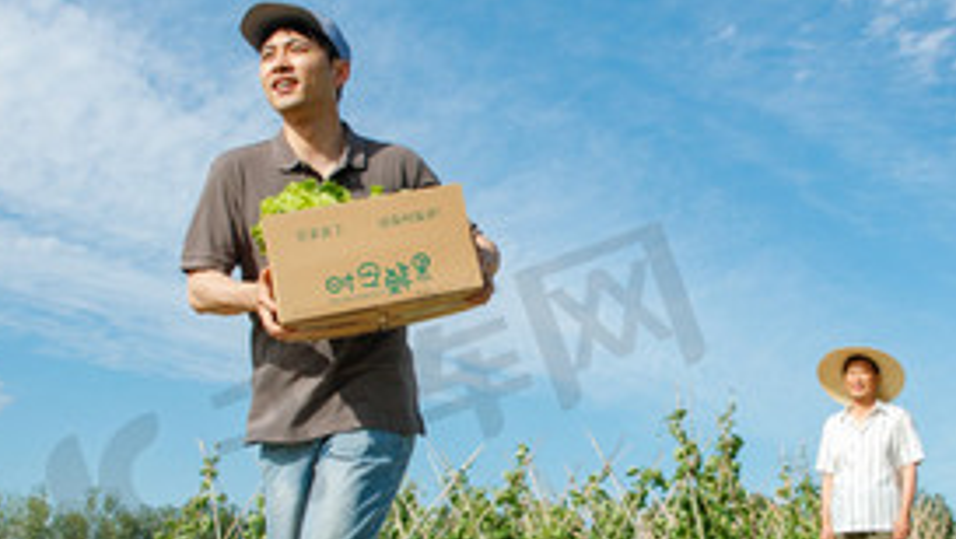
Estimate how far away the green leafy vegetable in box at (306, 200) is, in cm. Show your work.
Opposite edges: (257, 246), (379, 186)
True span ≈ 34.2 cm
Span in the image = √((379 − 257)² + (246 − 186)²) = 136 px
Focal length ≈ 1160 px
Distance = focal length × true span / span in the image = 1160 × 34.2 / 136 = 291.7 cm
